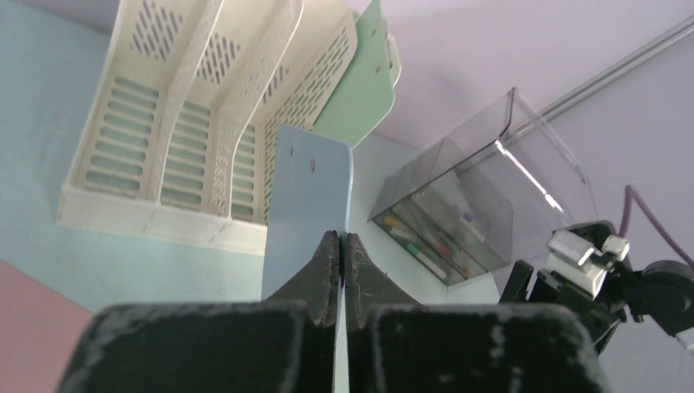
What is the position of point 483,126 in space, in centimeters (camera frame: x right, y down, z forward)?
(23.1, -12.3, 60.1)

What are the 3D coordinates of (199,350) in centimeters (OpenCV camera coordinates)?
(-1.4, 1.4, 3.2)

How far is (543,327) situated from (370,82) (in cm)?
38.6

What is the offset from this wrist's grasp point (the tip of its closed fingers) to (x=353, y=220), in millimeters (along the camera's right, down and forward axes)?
(12, 27, 546)

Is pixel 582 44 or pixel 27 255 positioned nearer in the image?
pixel 27 255

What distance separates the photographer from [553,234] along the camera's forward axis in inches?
16.96

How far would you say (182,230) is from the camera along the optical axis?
1.406 feet

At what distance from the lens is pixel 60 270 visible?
1.210 feet

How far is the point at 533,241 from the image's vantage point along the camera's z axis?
0.640 m

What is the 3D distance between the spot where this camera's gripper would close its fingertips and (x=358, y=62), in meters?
0.339

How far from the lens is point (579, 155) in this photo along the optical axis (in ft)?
2.839

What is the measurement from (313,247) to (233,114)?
421 millimetres

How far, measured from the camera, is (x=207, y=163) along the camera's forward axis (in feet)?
1.761

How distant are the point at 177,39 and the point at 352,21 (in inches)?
9.56

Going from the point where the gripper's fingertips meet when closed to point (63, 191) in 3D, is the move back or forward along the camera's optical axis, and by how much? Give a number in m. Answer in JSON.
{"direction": "forward", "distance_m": 0.183}

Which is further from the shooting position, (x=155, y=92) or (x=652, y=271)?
(x=155, y=92)

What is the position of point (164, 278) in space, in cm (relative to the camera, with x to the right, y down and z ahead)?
(-22.7, 10.0, 43.1)

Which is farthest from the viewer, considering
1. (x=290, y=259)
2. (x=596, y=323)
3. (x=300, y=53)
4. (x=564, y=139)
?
(x=564, y=139)

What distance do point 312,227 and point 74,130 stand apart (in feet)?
1.452

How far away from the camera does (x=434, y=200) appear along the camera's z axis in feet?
2.079

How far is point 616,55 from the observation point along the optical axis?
0.787 m

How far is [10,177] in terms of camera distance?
14.91 inches

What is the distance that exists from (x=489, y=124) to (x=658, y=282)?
312 millimetres

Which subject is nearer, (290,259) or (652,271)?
(290,259)

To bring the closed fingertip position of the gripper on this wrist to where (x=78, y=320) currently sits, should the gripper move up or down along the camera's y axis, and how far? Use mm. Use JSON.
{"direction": "down", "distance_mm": 109}

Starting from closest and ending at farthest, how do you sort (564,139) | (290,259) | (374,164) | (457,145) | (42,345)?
(290,259)
(42,345)
(457,145)
(374,164)
(564,139)

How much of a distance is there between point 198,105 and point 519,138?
0.518 m
